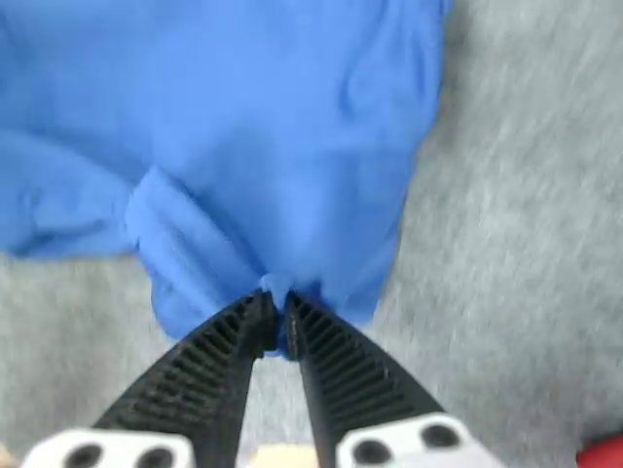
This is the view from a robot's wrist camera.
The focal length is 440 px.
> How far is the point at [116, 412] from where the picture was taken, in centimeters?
8.3 cm
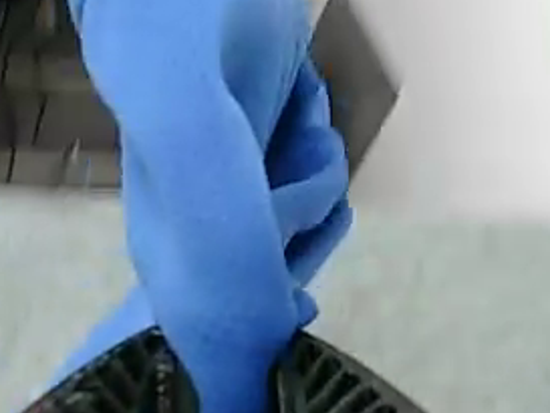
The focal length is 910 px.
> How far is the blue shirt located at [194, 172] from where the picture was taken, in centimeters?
11.5 cm
